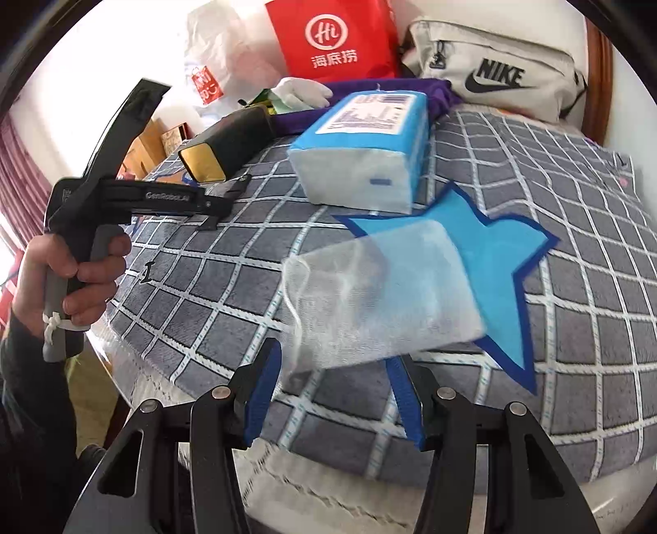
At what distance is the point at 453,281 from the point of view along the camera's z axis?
0.440 feet

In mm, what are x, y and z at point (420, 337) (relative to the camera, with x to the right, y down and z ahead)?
(44, 29, 121)

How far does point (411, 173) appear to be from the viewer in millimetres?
156

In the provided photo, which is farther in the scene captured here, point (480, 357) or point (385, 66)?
point (385, 66)

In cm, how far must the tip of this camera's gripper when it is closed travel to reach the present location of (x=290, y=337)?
2.9

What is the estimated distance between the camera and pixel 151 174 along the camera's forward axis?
42.4 centimetres

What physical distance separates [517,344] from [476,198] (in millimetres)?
124

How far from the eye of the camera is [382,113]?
6.93 inches

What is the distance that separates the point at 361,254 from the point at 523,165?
0.652 ft

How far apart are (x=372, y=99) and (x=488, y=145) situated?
141mm

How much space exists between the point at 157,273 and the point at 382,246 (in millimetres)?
212

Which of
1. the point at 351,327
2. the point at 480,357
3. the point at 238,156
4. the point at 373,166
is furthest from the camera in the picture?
the point at 238,156

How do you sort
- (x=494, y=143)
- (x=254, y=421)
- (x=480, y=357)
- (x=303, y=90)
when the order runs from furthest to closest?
(x=303, y=90) → (x=494, y=143) → (x=480, y=357) → (x=254, y=421)

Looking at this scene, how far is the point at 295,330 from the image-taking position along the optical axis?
0.143 meters

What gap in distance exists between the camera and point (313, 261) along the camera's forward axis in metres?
0.169

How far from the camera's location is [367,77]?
0.380 m

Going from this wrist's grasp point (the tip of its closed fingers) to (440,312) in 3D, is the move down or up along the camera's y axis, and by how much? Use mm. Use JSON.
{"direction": "up", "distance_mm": 19}

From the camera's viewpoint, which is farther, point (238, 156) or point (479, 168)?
point (238, 156)

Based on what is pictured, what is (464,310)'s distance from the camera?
12.2 cm

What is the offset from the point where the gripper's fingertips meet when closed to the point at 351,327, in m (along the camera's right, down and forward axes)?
(0.008, -0.011, 0.006)

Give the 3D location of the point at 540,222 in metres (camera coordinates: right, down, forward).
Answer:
(0.151, -0.042, 0.136)

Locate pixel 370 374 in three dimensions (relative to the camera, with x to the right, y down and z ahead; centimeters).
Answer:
(1.8, 4.6, 11.7)

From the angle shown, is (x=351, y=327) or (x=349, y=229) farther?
(x=349, y=229)

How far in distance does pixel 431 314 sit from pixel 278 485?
4.76 inches

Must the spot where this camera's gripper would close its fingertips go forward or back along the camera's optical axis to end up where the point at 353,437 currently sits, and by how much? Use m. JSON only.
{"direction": "back", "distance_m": 0.029}

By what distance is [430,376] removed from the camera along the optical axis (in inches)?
3.33

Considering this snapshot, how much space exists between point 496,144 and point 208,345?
0.342 m
